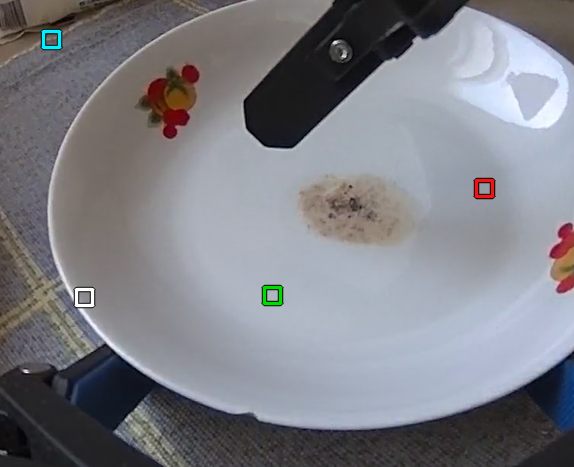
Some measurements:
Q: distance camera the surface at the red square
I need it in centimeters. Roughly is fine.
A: 18 centimeters
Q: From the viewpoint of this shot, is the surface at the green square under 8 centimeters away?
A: no
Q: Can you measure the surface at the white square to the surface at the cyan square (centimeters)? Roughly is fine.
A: 21 centimeters
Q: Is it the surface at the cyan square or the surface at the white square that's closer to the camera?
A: the surface at the white square
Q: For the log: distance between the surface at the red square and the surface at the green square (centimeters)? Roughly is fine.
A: 8 centimeters
